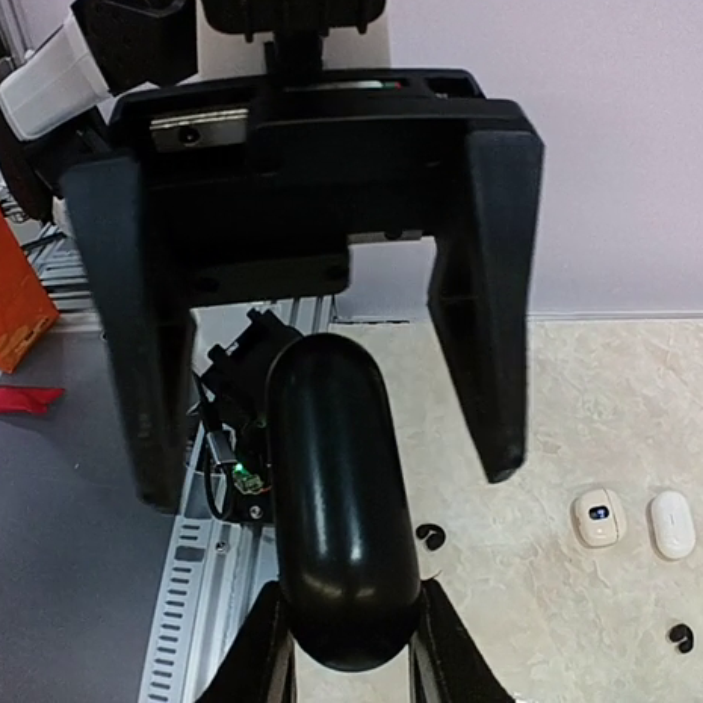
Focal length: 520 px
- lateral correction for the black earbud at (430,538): Right.
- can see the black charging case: Yes.
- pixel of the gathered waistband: Can't see any gathered waistband.
